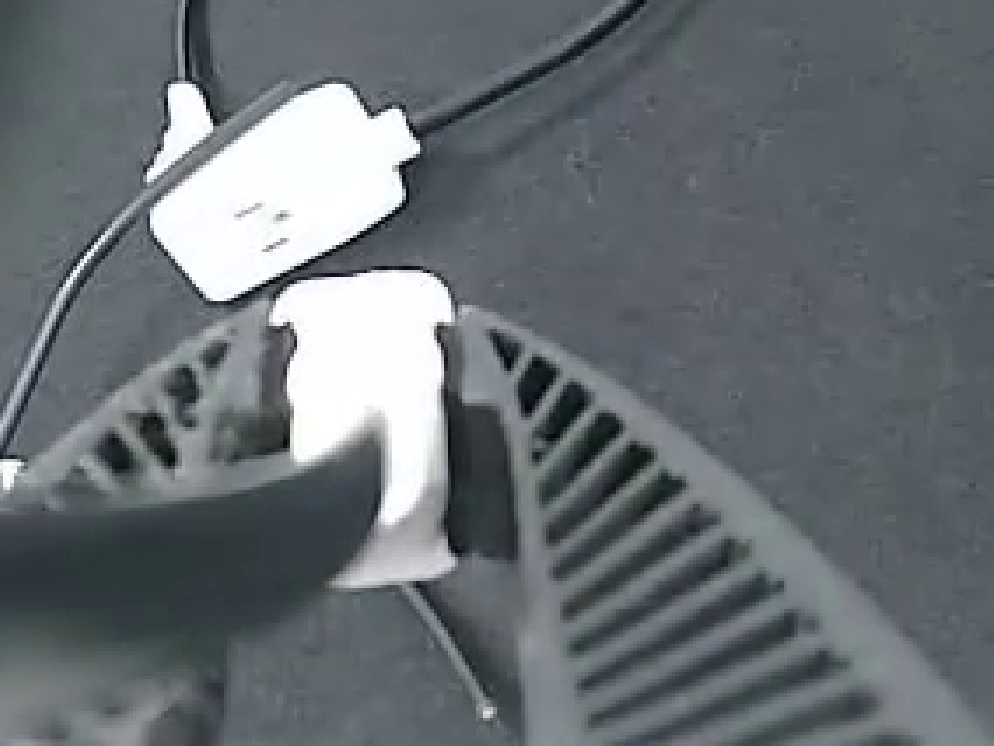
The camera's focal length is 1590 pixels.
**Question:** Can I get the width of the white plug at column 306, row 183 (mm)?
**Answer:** The white plug at column 306, row 183: about 30 mm.

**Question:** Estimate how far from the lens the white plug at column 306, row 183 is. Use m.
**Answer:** The depth is 0.325 m.

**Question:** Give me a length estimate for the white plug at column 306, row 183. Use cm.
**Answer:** Approximately 5.6 cm.

